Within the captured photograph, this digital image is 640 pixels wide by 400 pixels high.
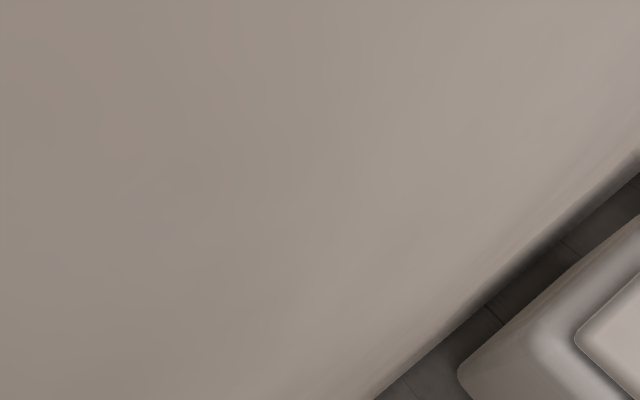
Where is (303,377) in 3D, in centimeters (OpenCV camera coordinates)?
(-1.3, 14.3, 28.5)

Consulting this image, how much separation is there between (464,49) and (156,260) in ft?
0.333

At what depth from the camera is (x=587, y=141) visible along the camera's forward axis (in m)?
0.319

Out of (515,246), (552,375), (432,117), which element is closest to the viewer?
(432,117)

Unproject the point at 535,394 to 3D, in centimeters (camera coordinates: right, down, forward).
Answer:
(44.4, 40.1, 72.8)

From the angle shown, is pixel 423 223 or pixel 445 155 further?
pixel 423 223

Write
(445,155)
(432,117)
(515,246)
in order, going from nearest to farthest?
(432,117) < (445,155) < (515,246)

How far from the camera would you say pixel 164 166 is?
6.9cm

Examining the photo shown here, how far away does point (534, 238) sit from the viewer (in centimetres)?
69.4

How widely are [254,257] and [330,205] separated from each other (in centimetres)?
3.0

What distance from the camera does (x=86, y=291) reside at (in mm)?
79

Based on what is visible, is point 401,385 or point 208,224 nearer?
point 208,224

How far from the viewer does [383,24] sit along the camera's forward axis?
7.7 cm

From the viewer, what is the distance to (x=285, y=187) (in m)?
0.096

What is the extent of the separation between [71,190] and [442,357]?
1.544 metres

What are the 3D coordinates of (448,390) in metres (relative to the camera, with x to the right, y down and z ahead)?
(0.480, 0.712, 1.319)

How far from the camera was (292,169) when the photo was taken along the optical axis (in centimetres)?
9.3

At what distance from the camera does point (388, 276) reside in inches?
8.92

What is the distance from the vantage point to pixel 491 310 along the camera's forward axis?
143.3 centimetres

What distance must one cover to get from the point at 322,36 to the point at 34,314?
83mm

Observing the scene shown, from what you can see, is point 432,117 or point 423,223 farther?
point 423,223

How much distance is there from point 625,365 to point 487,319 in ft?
3.071

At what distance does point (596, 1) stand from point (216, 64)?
150 millimetres
